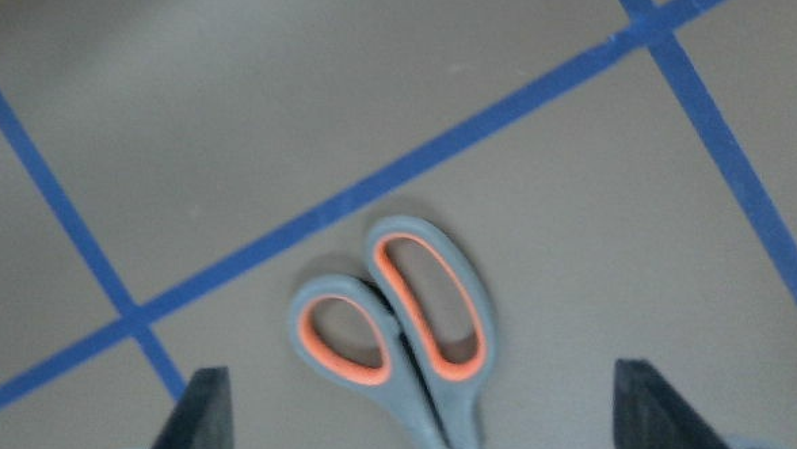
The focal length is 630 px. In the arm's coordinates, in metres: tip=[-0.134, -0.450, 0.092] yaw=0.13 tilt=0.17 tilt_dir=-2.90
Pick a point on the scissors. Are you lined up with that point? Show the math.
Scissors: pixel (430, 391)
Going straight down, the gripper lands at: (442, 273)
Error right in the picture ≈ -0.005 m
Error up in the picture ≈ -0.048 m
Picture right, in the arm's axes = (cos(yaw), sin(yaw)) = (cos(0.13), sin(0.13)) = (0.992, 0.130)
Picture up, in the arm's axes = (-sin(yaw), cos(yaw)) = (-0.130, 0.992)
Move = error right · picture right + error up · picture up = -0.005 · (0.992, 0.130) + (-0.048) · (-0.130, 0.992) = (0.001, -0.048) m
Goal = tip + move = (-0.134, -0.450) + (0.001, -0.048) = (-0.133, -0.498) m
Distance to move = √(0.001² + (-0.048)²) = 0.048 m
Lined up (within 0.02 m)? 0.048 ≥ 0.02, so no
